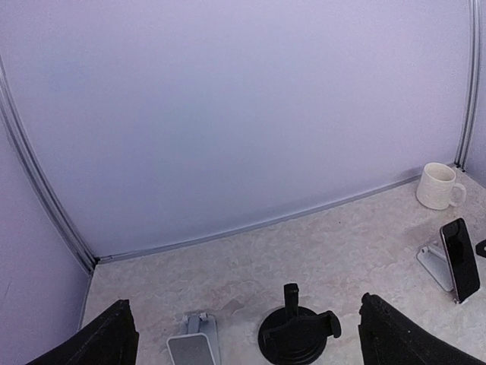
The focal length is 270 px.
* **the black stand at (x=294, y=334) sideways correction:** Right 0.050 m
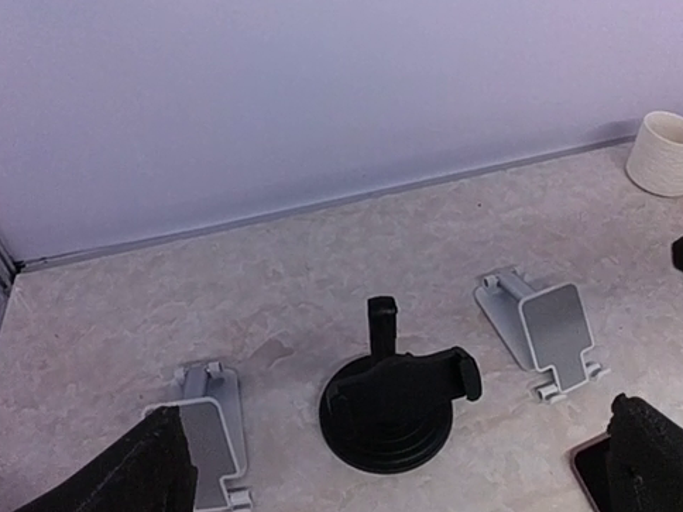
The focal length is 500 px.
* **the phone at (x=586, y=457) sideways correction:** Right 0.158 m
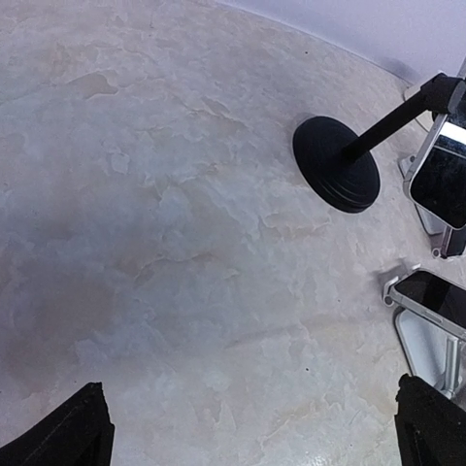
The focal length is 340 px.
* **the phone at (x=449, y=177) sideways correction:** Right 0.129 m
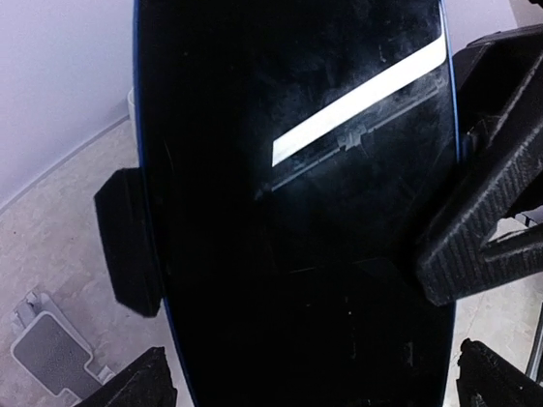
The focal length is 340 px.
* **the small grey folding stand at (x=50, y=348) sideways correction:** Left 0.247 m
